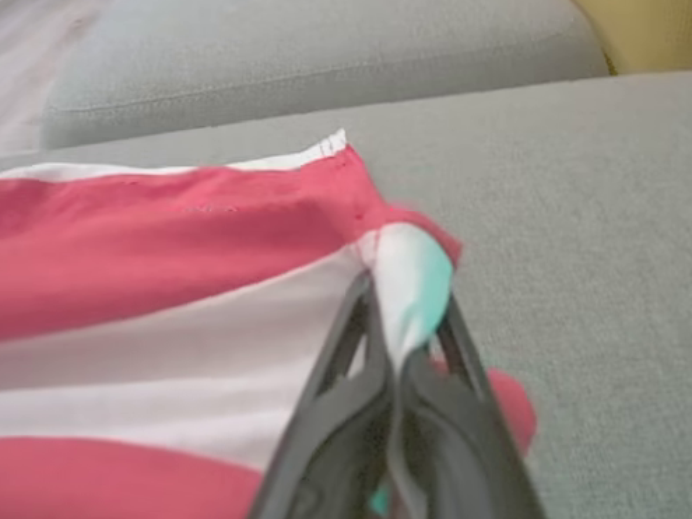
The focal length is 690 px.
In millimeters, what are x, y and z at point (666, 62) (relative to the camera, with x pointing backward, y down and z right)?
(-589, -175, 285)

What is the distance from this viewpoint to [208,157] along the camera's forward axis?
0.428 metres

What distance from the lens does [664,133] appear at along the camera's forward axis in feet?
1.251

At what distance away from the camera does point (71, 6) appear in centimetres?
223.1

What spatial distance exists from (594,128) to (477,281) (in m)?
0.164

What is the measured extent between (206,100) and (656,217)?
0.445 meters

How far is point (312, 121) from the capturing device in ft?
1.513

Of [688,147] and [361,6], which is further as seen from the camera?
[361,6]

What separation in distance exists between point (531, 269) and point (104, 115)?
1.598 feet

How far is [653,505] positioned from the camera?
0.211 meters

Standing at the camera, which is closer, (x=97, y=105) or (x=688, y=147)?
(x=688, y=147)

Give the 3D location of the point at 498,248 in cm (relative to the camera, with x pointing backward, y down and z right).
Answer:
(-31.1, -0.5, 7.0)

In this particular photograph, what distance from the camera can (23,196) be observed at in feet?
1.017

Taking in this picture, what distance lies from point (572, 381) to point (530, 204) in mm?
112

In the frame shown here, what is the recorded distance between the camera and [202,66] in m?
0.655

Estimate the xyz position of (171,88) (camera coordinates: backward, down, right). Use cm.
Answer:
(-64.7, -15.9, -16.2)

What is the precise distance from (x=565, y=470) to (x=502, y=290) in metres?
0.086

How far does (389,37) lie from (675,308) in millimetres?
449

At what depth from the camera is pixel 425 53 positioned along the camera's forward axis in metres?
0.630

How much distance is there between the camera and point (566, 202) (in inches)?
13.09
